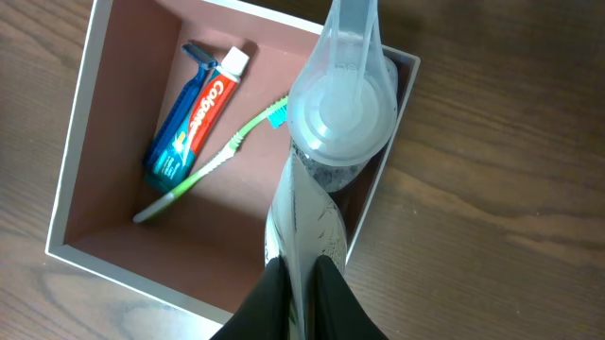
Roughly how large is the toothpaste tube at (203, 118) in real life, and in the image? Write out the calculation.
Real size: about 14.3 cm
Edge pixels: (158, 189), (245, 54)
Size in the image = sqrt((245 - 158)^2 + (189 - 54)^2) = 161 px
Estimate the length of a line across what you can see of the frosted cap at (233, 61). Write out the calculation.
Real size: about 1.9 cm
Edge pixels: (229, 71), (240, 50)
Size in the image = sqrt((240 - 229)^2 + (71 - 50)^2) = 24 px
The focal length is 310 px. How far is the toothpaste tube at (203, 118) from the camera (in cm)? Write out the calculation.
Distance from the camera = focal length * real size / size in the image = 310 * 14.3 / 161 = 27.5 cm
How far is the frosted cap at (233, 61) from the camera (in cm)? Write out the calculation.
Distance from the camera = focal length * real size / size in the image = 310 * 1.9 / 24 = 24.5 cm
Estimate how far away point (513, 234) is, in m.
0.25
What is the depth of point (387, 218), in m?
0.27
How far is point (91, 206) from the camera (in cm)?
22.8
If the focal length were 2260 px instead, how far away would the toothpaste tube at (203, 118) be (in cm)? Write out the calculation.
Distance from the camera = focal length * real size / size in the image = 2260 * 14.3 / 161 = 200.7 cm
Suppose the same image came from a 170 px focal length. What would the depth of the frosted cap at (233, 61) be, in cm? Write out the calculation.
Distance from the camera = focal length * real size / size in the image = 170 * 1.9 / 24 = 13.5 cm
